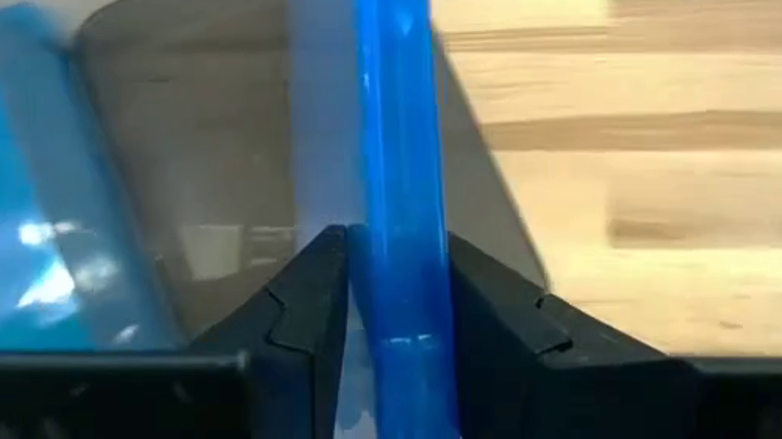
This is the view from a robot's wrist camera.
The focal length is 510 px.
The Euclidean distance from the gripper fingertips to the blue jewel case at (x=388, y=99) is 4 cm.
